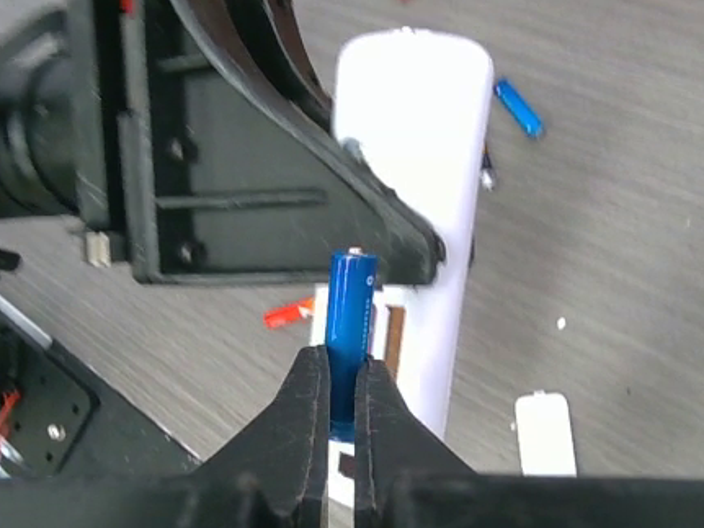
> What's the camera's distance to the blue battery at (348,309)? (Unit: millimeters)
138 mm
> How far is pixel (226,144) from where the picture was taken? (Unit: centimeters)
18.5 cm
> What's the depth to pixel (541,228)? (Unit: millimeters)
362 mm
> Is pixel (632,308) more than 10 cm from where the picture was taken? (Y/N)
Y
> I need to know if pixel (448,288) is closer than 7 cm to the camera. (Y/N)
N
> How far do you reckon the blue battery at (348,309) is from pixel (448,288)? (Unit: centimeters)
5.0 cm
